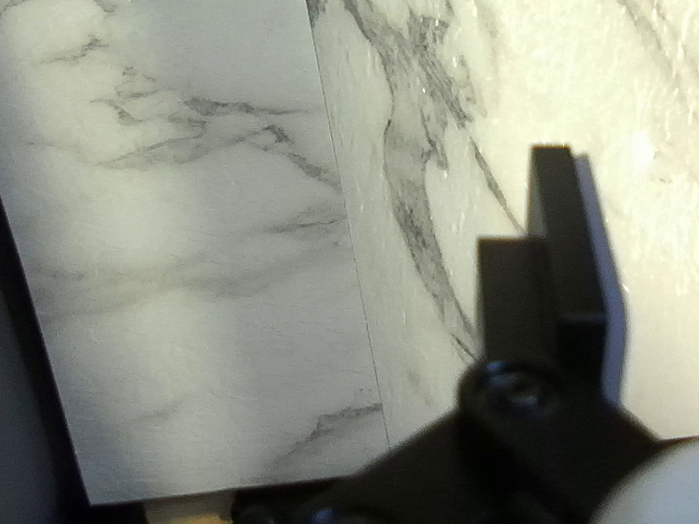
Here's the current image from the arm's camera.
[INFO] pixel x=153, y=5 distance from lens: 457 mm
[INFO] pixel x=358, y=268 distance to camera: 501 mm
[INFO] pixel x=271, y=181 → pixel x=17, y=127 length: 115 mm
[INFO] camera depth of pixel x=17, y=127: 485 mm
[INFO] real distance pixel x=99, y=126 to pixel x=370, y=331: 156 mm
